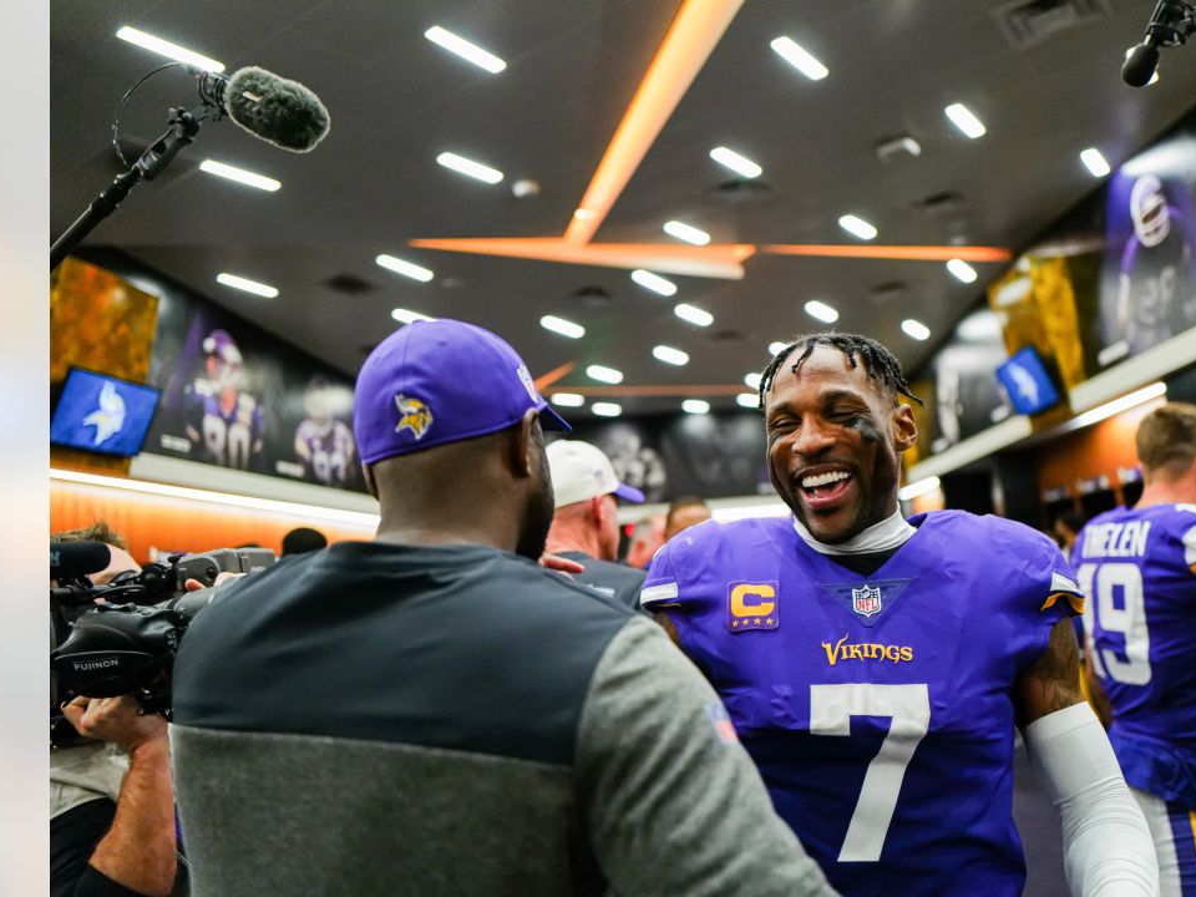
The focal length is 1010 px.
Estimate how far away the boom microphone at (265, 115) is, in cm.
223.2
